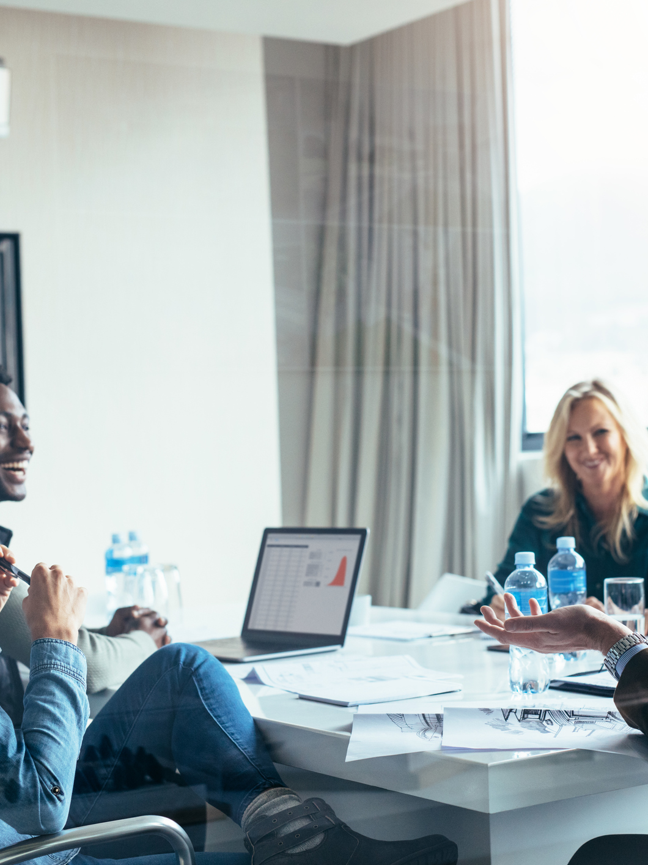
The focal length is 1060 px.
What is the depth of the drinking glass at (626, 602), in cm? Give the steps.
Edges: (632, 577), (632, 631)
Real size ≈ 10.2 cm
Size in the image = 631 - 577 = 54 px
Distance = focal length * real size / size in the image = 1060 * 10.2 / 54 = 200.2 cm
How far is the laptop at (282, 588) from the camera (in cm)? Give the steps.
Edges: (197, 643), (344, 643)
Real size ≈ 27.2 cm
Size in the image = 344 - 197 = 147 px
Distance = focal length * real size / size in the image = 1060 * 27.2 / 147 = 196.1 cm
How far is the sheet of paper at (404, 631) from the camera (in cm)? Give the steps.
Edges: (348, 630), (477, 630)
Real size ≈ 27.5 cm
Size in the image = 477 - 348 = 129 px
Distance = focal length * real size / size in the image = 1060 * 27.5 / 129 = 226.0 cm
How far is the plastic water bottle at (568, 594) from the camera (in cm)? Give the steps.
Edges: (563, 536), (570, 674)
Real size ≈ 29.8 cm
Size in the image = sqrt((570 - 563)^2 + (674 - 536)^2) = 138 px
Distance = focal length * real size / size in the image = 1060 * 29.8 / 138 = 228.9 cm
